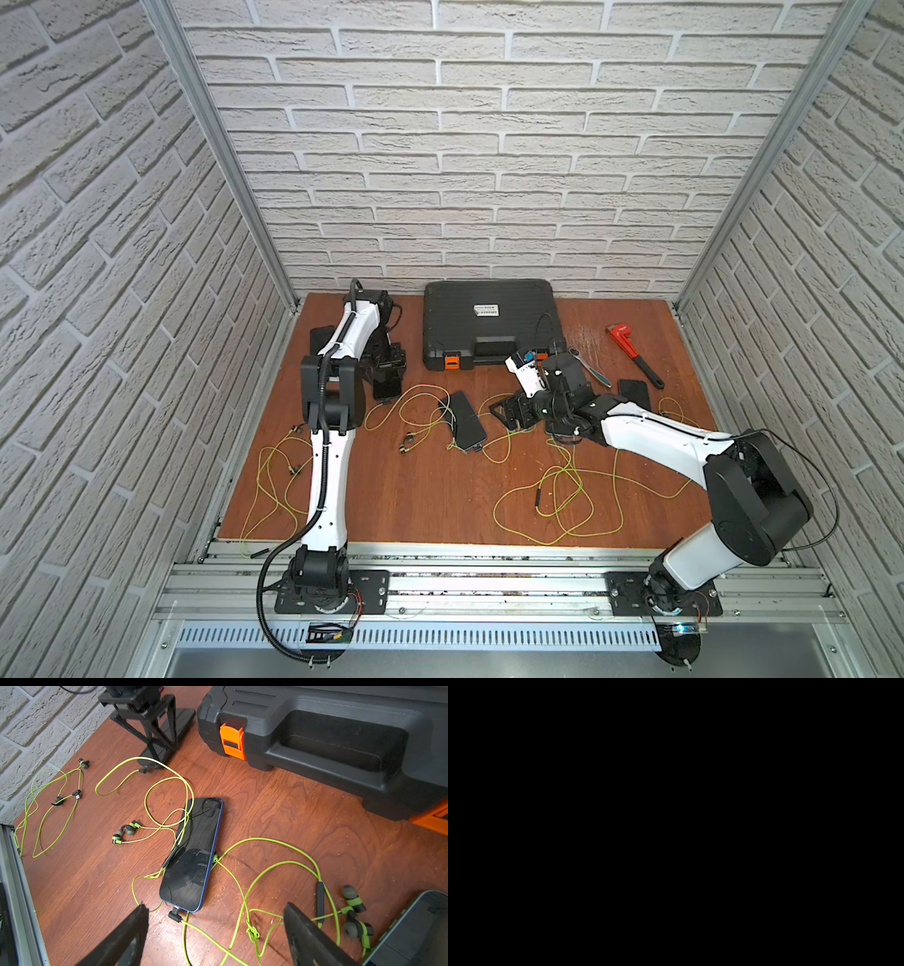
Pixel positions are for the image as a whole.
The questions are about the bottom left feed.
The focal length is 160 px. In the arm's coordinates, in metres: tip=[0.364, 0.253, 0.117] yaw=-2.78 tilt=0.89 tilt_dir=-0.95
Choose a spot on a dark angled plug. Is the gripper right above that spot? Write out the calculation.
Dark angled plug: at (175, 915)
Spot straight below the gripper: (243, 903)
Gap right in the image ≈ -0.082 m
Gap up in the image ≈ -0.013 m
Image right, in the arm's axes = (cos(yaw), sin(yaw)) = (cos(-2.78), sin(-2.78)) = (-0.935, -0.354)
Image up, in the arm's axes = (-sin(yaw), cos(yaw)) = (0.354, -0.935)
Move = gap right · image right + gap up · image up = -0.082 · (-0.935, -0.354) + (-0.013) · (0.354, -0.935) = (0.072, 0.041) m
Target = tip + move = (0.364, 0.253) + (0.072, 0.041) = (0.436, 0.294) m
Length of the move = √(0.072² + 0.041²) = 0.083 m
Lined up (within 0.02 m)? 0.083 ≥ 0.02, so no
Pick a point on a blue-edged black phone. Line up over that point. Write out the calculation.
Blue-edged black phone: at (194, 855)
Spot straight below the gripper: (243, 903)
Gap right in the image ≈ -0.060 m
Gap up in the image ≈ 0.054 m
Image right, in the arm's axes = (cos(yaw), sin(yaw)) = (cos(-2.78), sin(-2.78)) = (-0.935, -0.354)
Image up, in the arm's axes = (-sin(yaw), cos(yaw)) = (0.354, -0.935)
Move = gap right · image right + gap up · image up = -0.060 · (-0.935, -0.354) + 0.054 · (0.354, -0.935) = (0.075, -0.029) m
Target = tip + move = (0.364, 0.253) + (0.075, -0.029) = (0.439, 0.224) m
Length of the move = √(0.075² + (-0.029)²) = 0.080 m
Lined up before moving (within 0.02 m)? 0.080 ≥ 0.02, so no
